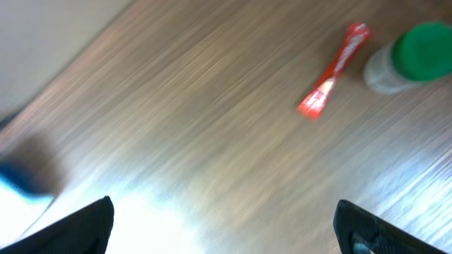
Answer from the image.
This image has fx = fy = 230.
[request] How far ahead, along the approach direction, is the green lid located at (421, 53) from the gripper fingers?
[reply] 7.3in.
[request] From the wrist cam's point of view, where is the green lid located at (421, 53) relative to the gripper's aim, horizontally and vertically?
[reply] 8.3in right, 1.6in up.
